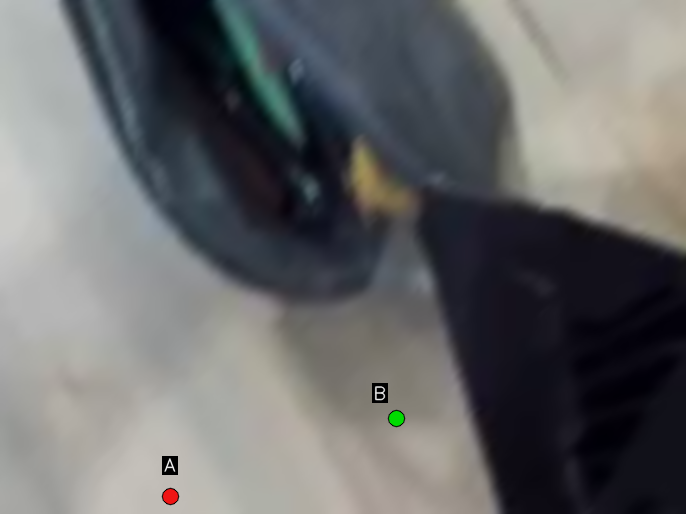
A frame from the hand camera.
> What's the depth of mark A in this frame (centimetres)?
42 centimetres.
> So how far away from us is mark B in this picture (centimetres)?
40 centimetres.
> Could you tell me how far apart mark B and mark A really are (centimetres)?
9 centimetres.
